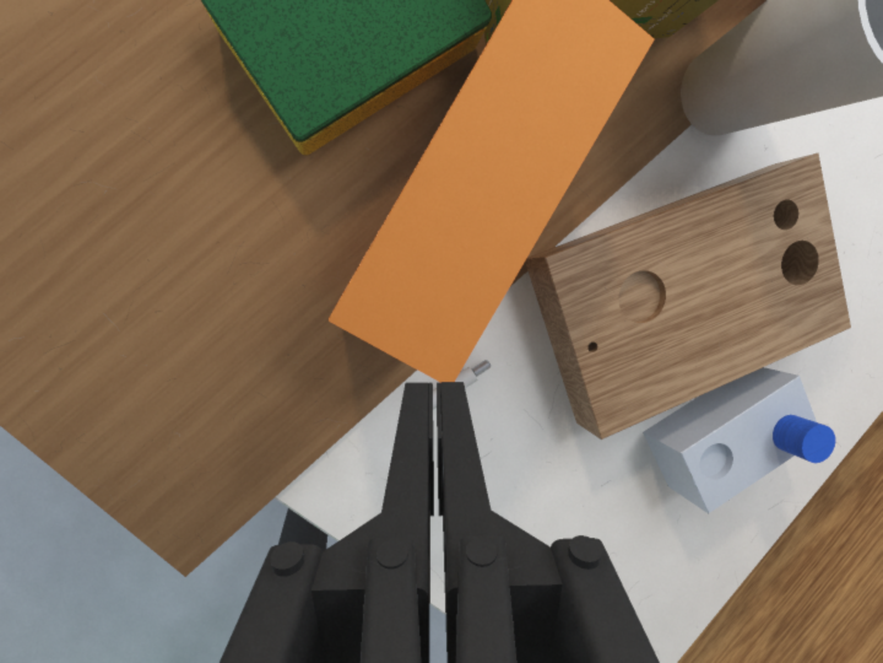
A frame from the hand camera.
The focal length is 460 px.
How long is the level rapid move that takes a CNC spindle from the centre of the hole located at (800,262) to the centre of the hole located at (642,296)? Approx. 10 cm
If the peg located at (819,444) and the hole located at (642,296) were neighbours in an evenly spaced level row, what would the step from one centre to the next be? Approx. 13 cm
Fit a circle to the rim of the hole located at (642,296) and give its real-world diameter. Approx. 3 cm
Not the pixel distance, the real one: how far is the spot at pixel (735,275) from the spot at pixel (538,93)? Approx. 17 cm
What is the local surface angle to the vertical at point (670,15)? Approx. 0°
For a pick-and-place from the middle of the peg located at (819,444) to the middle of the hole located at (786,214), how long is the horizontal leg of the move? Approx. 13 cm
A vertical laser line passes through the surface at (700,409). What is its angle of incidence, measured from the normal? Approx. 90°
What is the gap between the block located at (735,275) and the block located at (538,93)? Approx. 3 cm
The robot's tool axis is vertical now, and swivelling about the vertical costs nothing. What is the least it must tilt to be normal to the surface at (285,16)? Approx. 0°
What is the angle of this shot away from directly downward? Approx. 13°
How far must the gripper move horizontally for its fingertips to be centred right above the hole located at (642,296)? Approx. 13 cm
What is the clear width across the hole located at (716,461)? Approx. 2 cm
